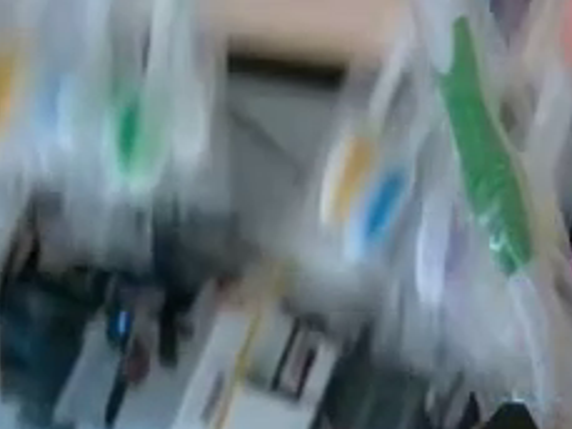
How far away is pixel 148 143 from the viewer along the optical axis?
243 mm

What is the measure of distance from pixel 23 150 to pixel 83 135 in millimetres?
16

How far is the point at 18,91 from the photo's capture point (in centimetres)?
23.8

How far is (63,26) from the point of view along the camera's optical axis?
0.784 ft

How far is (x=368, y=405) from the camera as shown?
387.1 centimetres

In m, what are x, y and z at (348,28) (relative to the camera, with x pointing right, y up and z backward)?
(0.039, 0.109, -0.495)

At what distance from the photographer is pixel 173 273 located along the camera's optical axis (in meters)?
5.575

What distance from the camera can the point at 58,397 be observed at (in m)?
4.840

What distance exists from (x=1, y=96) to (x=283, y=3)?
11.58 inches

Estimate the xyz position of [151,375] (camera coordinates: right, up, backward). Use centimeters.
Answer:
(-86.4, -108.5, -571.6)

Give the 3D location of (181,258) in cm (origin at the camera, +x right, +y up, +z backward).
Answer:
(-64.4, -29.6, -560.1)

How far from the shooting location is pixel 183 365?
5875 millimetres

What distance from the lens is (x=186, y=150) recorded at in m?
0.254

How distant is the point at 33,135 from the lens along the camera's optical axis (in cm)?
24.1
